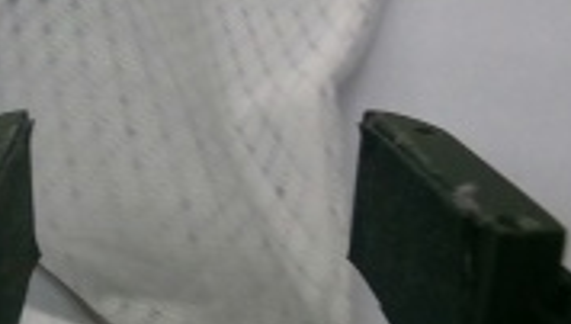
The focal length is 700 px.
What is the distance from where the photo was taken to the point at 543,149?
0.169 metres

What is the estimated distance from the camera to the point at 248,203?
14.5cm

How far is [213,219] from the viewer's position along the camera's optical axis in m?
0.142

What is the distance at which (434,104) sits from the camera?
17.8 cm

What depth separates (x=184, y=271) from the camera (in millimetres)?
141

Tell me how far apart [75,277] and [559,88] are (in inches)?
4.80

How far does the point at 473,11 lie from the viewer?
19.7 cm

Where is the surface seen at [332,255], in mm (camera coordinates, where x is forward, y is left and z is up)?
(138, -8, -18)

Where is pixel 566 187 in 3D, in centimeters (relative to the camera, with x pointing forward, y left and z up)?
(16.2, -5.8, -0.5)

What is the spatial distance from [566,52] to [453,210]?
0.395 ft

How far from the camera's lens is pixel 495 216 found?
0.262 feet

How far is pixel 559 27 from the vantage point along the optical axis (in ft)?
0.630

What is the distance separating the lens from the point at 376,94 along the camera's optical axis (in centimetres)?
17.9

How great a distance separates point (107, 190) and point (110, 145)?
0.40 inches

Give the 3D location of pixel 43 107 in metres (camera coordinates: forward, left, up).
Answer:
(0.151, 0.055, 0.012)
